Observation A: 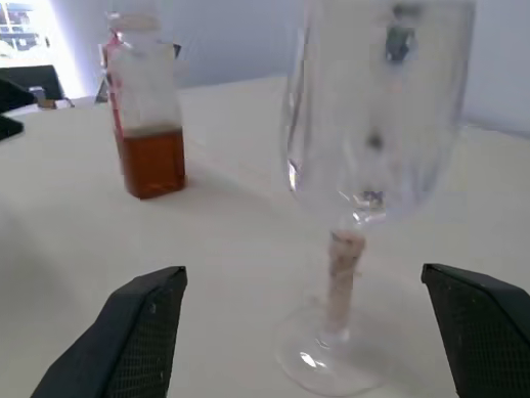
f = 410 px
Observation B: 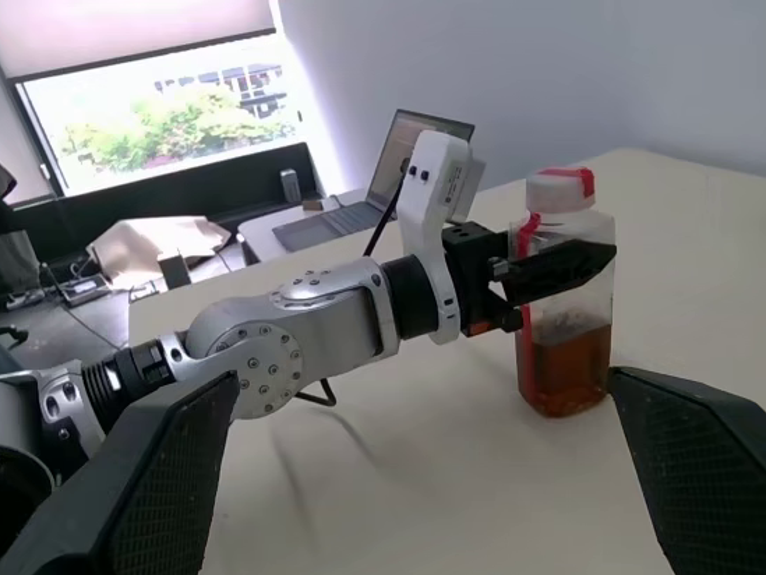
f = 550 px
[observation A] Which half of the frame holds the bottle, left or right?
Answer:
left
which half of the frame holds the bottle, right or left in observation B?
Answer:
right
